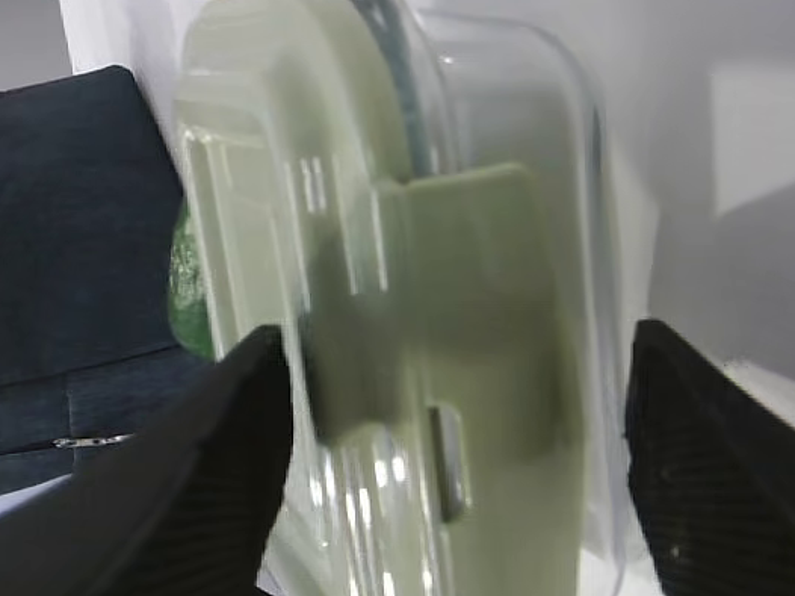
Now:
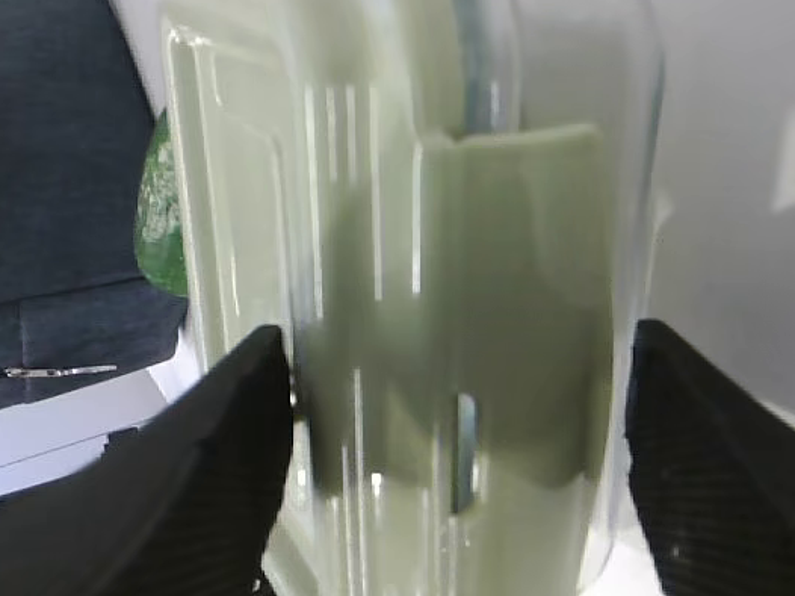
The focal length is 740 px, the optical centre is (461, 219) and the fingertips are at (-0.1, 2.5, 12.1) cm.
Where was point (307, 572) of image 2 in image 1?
out of view
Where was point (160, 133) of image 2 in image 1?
[184, 205]
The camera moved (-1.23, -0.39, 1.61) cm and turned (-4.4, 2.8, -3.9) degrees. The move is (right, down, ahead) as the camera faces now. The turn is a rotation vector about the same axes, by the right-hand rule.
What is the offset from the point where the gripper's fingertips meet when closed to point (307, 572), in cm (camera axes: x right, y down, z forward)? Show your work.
Same point in image 1: out of view, so can't triangulate
Estimated depth ≈ 13.5 cm
Right of the camera = (x − centre x) × depth / focal length = (307 − 461) × 13.5 / 740 = -2.8 cm
Down from the camera = (y − centre y) × depth / focal length = (572 − 219) × 13.5 / 740 = 6.4 cm
From the fingertips = (right, down, depth) − fingertips = (-2.8, 6.4, 13.5) − (-0.1, 2.5, 12.1) = (-2.7, 3.9, 1.4) cm
Between the fingers? no
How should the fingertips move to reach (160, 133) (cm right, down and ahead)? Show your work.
Same point in image 1: (184, 205)
Lens distortion: small
With the camera's turn undone = (184, 205) rotated by (4.4, -2.8, 3.9) degrees = (144, 127)
Disparity in x = 144 − 160 = -16 px
Pixels from centre = 144 − 461 = -317 px
Depth = (focal length × move right − pixels from centre × move ahead) / disparity = (740 × (-1.23) − (-317) × 1.61) / (-16) = (-910.2 − (-510.37)) / (-16) = -399.83 / (-16) = 25.0 cm
Right of the camera = (x − centre x) × depth / focal length = (160 − 461) × 25.0 / 740 = -10.2 cm
Down from the camera = (y − centre y) × depth / focal length = (133 − 219) × 25.0 / 740 = -2.9 cm
From the fingertips = (right, down, depth) − fingertips = (-10.2, -2.9, 25.0) − (-0.1, 2.5, 12.1) = (-10.1, -5.4, 12.9) cm
Between the fingers? no
